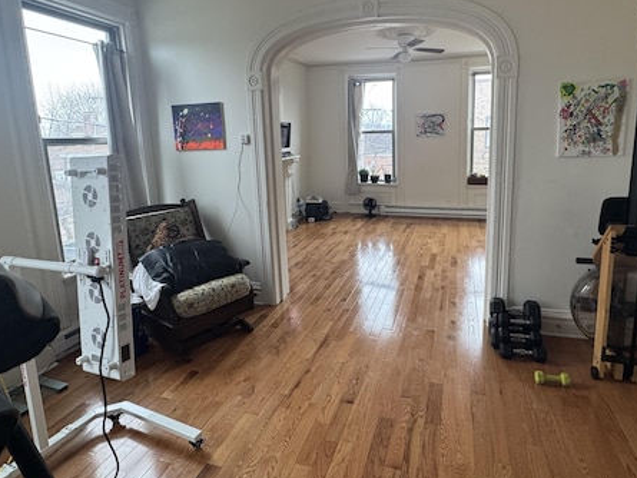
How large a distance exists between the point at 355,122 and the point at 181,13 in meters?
4.07

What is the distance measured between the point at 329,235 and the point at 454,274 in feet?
7.50

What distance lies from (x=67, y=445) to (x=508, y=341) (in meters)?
2.59

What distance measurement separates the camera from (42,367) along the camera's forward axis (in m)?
2.85

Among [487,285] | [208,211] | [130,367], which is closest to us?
[130,367]

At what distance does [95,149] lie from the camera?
3288 mm

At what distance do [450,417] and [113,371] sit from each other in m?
1.72

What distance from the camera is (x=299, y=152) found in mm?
7034

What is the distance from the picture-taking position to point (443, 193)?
6.61 m

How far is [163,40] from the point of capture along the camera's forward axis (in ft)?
11.0

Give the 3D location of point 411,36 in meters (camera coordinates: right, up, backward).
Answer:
(1.05, 2.26, -4.11)

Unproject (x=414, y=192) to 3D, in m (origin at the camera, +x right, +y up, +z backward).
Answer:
(1.73, 0.84, -6.81)

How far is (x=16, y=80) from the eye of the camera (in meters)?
2.57

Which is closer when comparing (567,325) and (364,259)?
(567,325)

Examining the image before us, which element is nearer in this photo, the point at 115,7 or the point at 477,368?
the point at 477,368

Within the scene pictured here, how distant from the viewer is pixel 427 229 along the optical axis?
6.03 m

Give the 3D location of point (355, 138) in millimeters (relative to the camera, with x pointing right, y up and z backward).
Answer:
(698, 1847, -6940)

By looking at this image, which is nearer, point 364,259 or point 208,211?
point 208,211

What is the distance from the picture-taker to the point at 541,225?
272 centimetres

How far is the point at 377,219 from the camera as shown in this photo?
22.5ft

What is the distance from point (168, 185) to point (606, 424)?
143 inches

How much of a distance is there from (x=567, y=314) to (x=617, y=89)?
5.25ft

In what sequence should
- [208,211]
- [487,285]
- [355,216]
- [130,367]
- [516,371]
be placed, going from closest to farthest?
[130,367]
[516,371]
[487,285]
[208,211]
[355,216]
